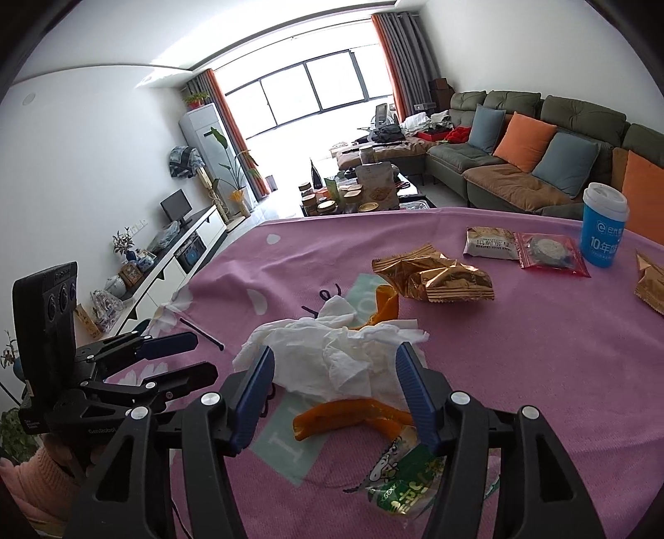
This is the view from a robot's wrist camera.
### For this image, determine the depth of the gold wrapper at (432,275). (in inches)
6.8 inches.

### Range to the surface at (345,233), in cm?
32.1 centimeters.

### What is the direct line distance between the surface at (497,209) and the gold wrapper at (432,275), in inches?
49.0 inches.

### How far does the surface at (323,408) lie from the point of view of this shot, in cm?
13.9 centimeters.

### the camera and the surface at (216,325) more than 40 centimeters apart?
No.

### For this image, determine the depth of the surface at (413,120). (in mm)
2284 millimeters.

